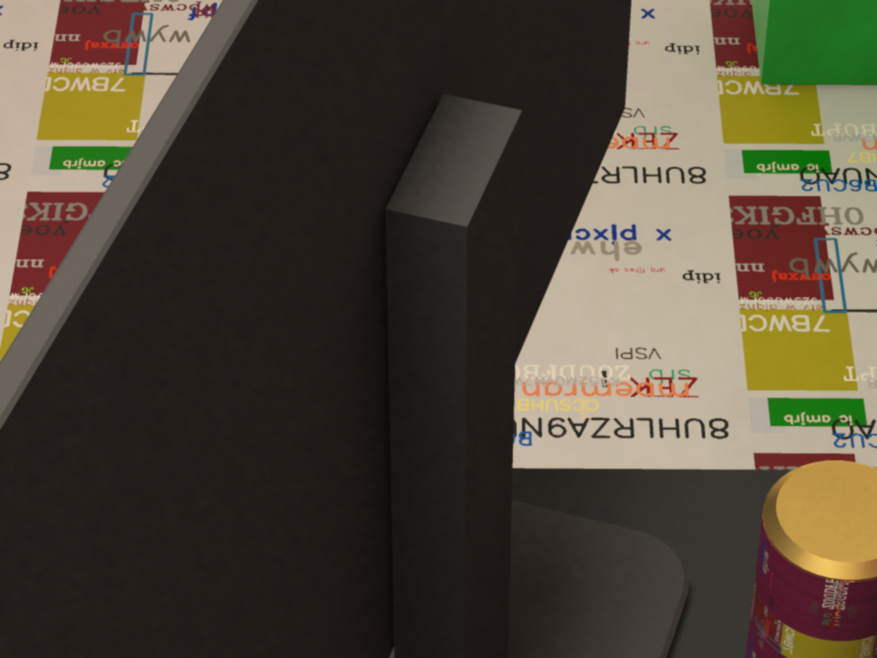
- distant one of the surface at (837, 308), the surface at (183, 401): surface at (837, 308)
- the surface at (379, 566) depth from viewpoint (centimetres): 91
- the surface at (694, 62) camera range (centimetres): 247
